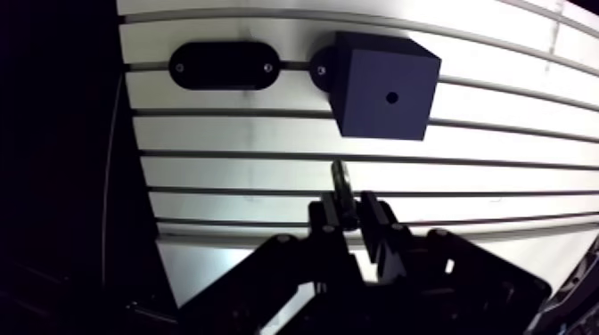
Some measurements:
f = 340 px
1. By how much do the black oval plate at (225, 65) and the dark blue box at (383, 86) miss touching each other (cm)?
4.8 cm
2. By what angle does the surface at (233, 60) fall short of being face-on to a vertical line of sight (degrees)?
20°
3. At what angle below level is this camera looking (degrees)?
56°
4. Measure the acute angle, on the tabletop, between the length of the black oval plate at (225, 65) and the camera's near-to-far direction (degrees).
82°
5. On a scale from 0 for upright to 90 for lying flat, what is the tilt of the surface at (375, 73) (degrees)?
89°
